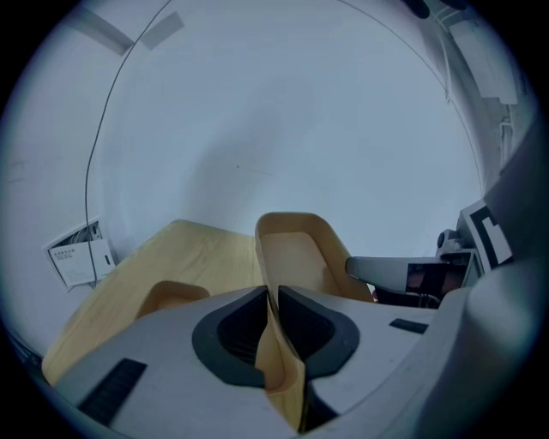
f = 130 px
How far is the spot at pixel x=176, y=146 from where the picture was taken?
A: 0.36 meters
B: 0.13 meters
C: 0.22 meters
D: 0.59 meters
A
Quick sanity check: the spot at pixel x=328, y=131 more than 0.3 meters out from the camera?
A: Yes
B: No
A
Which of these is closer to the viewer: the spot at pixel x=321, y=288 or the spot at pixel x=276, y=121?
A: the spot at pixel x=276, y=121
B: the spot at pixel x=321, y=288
B
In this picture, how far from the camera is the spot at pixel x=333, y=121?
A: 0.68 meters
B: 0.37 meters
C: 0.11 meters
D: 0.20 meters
B
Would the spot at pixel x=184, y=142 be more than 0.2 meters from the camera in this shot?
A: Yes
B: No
A
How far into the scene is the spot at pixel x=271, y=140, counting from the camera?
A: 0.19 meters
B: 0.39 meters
B
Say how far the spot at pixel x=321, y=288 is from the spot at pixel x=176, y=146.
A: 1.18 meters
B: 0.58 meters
B
